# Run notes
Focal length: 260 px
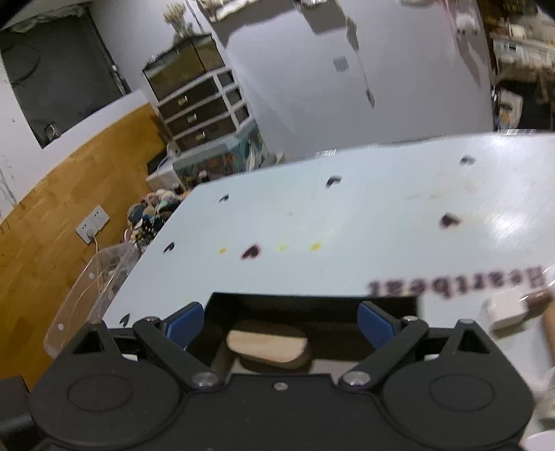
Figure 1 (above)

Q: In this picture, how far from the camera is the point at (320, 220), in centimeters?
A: 39.1
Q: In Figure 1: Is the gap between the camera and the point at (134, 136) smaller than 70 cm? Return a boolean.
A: false
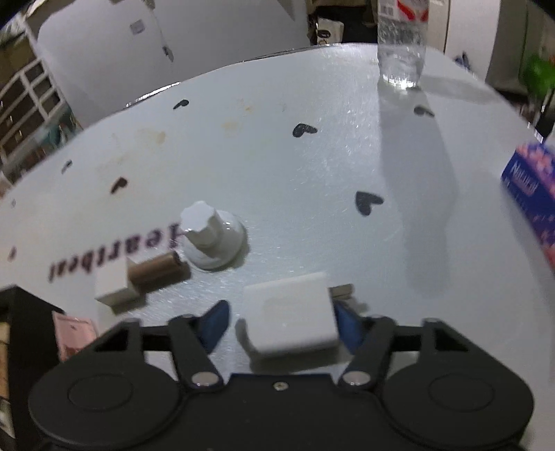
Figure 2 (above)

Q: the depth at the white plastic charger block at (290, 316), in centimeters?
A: 12.6
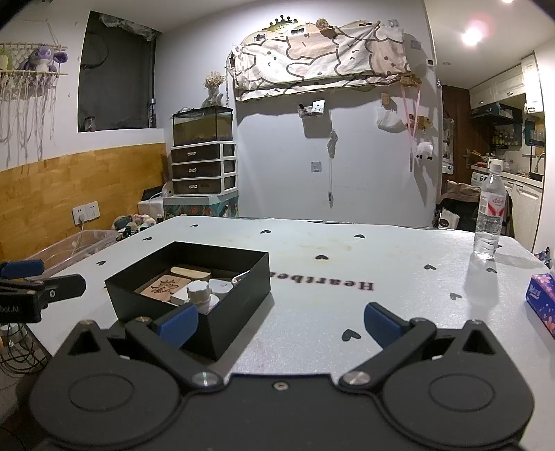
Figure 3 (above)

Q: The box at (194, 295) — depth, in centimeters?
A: 30.1
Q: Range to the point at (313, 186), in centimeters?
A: 137.8
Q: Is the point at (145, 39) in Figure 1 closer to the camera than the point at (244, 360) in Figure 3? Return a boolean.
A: false
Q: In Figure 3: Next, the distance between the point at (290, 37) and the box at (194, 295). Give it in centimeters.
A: 143.4
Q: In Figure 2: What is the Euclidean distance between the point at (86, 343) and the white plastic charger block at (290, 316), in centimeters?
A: 18.2
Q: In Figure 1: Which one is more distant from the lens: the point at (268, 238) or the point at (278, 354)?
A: point at (268, 238)
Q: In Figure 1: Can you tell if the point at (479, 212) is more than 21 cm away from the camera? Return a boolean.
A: true
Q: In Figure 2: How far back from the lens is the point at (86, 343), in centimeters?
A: 16.0
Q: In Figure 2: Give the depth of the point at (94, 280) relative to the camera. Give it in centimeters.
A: 20.5
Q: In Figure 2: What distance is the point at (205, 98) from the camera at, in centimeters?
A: 34.2
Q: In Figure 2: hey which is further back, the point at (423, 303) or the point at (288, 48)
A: point at (288, 48)
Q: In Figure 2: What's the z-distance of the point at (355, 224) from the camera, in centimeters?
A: 19.4
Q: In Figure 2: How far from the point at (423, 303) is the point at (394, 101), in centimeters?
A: 25.7
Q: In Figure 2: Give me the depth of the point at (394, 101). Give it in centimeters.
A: 27.5
